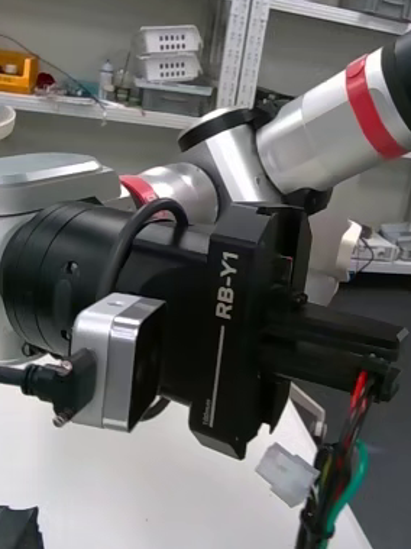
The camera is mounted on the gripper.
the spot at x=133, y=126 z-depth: 3116 millimetres
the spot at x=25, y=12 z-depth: 2844 millimetres
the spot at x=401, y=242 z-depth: 3658 millimetres
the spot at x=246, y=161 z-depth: 505 millimetres
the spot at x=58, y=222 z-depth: 286 millimetres
